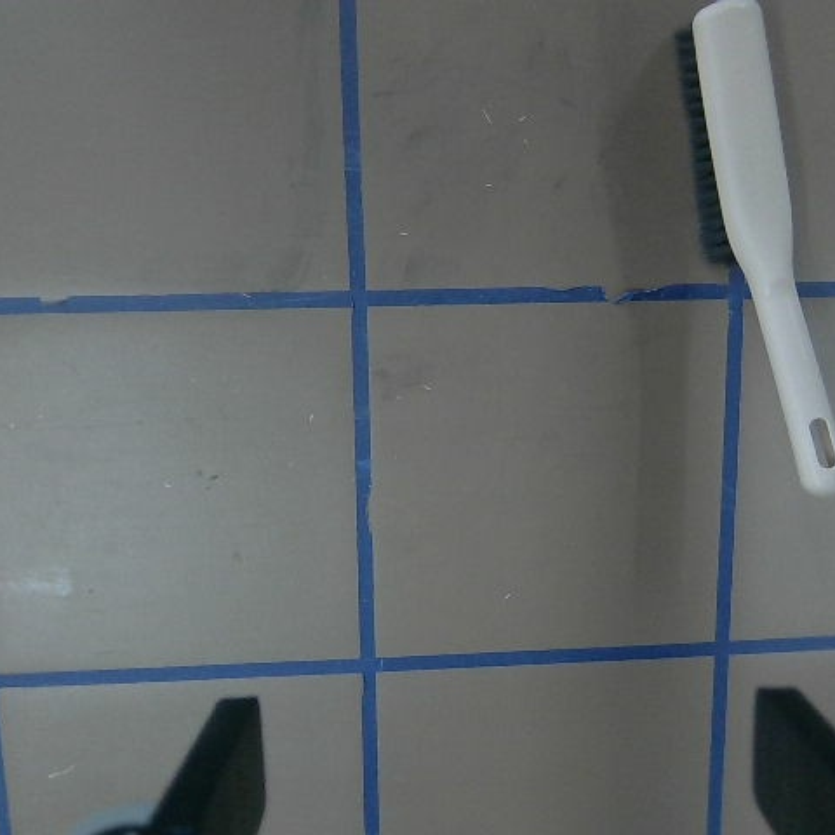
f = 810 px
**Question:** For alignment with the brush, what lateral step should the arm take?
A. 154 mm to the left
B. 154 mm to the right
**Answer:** B

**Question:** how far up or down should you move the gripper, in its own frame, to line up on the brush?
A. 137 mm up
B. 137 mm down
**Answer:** A

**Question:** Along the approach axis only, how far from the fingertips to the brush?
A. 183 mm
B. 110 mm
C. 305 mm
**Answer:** C

